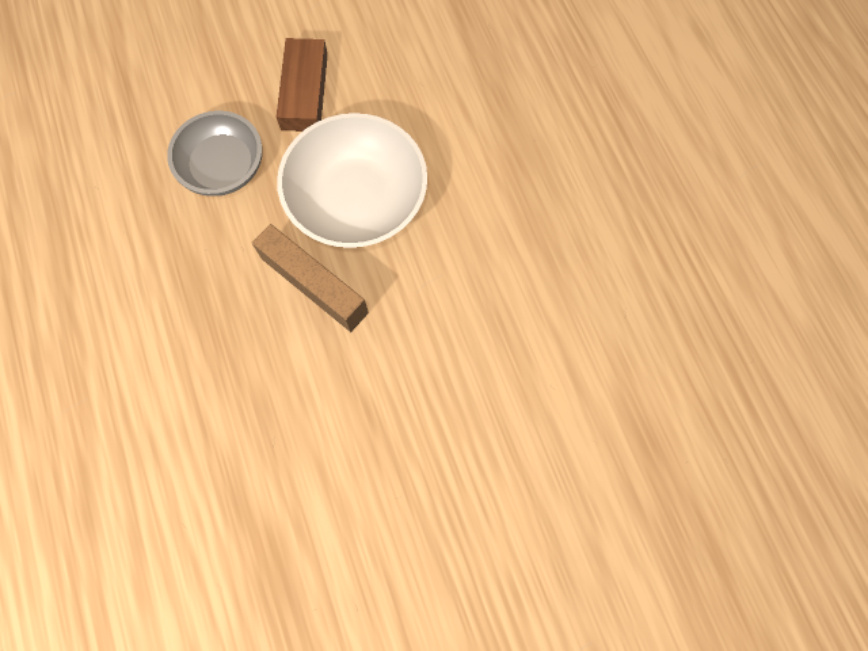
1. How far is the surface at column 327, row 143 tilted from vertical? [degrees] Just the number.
44
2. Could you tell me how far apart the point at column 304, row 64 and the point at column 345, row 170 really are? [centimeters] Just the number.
7.9
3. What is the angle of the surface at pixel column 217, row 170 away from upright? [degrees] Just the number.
90
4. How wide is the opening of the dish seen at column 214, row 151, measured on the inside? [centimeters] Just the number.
5.4
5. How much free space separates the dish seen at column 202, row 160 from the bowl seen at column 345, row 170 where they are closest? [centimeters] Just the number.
1.7
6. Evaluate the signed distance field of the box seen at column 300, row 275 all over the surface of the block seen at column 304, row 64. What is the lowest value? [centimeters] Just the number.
8.0
